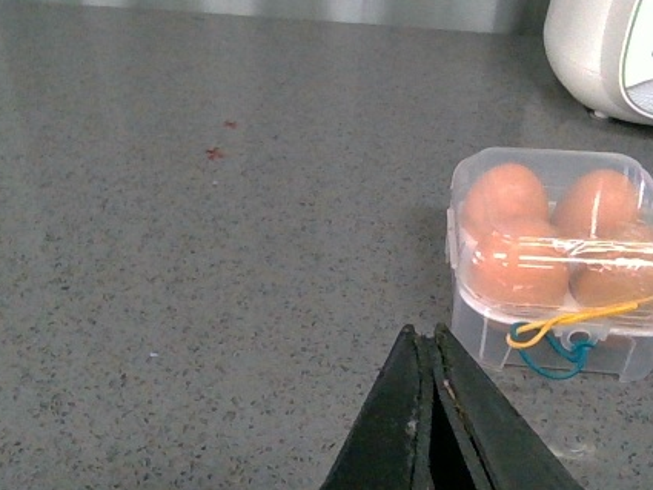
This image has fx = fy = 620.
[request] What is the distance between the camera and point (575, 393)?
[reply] 26 cm
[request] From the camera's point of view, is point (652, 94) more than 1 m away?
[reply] no
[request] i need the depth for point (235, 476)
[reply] 22 cm
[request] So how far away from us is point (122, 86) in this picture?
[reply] 53 cm
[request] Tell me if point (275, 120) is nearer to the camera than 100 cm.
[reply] yes
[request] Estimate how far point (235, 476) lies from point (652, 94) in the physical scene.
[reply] 40 cm
